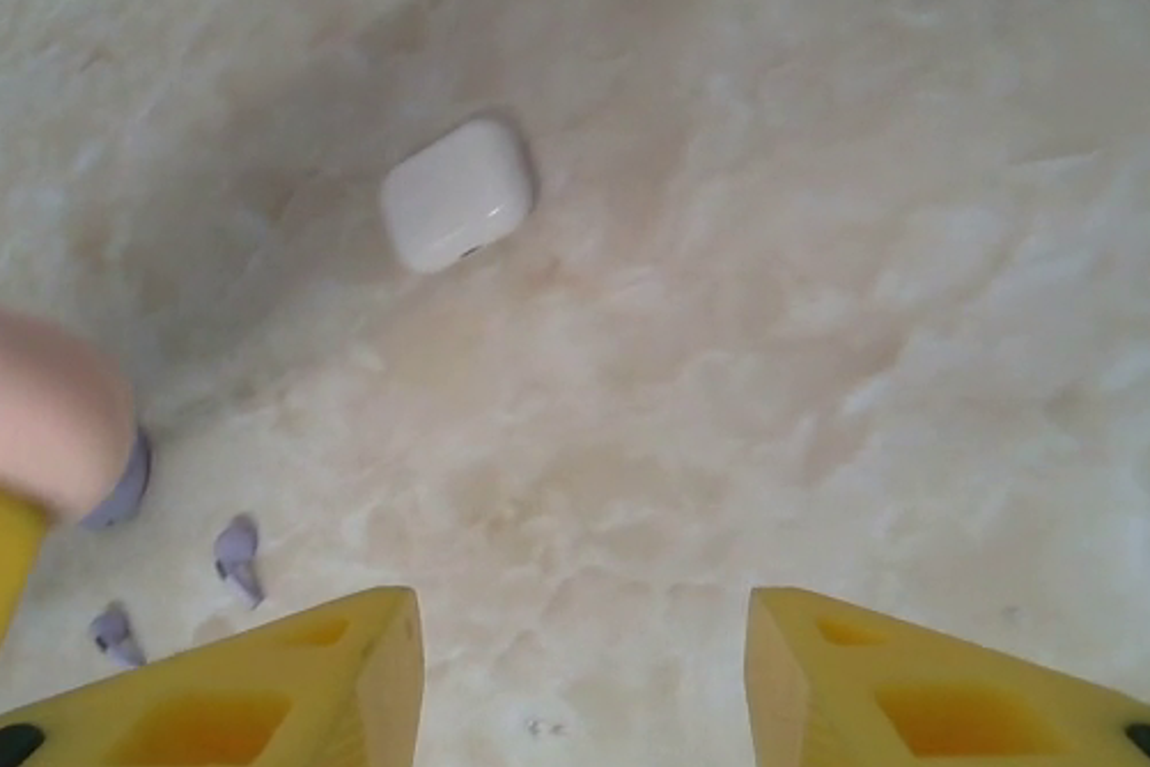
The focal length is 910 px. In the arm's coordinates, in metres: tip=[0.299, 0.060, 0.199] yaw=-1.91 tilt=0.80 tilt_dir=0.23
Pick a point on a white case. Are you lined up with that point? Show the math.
White case: pixel (460, 194)
Spot straight below the gripper: (904, 530)
Offset right in the picture ≈ -0.140 m
Offset up in the picture ≈ 0.115 m
Picture right, in the arm's axes = (cos(yaw), sin(yaw)) = (cos(-1.91), sin(-1.91)) = (-0.333, -0.943)
Picture up, in the arm's axes = (-sin(yaw), cos(yaw)) = (0.943, -0.333)
Move = offset right · picture right + offset up · picture up = -0.140 · (-0.333, -0.943) + 0.115 · (0.943, -0.333) = (0.155, 0.094) m
Target = tip + move = (0.299, 0.060) + (0.155, 0.094) = (0.454, 0.154) m
Length of the move = √(0.155² + 0.094²) = 0.181 m
Lined up (within 0.02 m)? 0.181 ≥ 0.02, so no
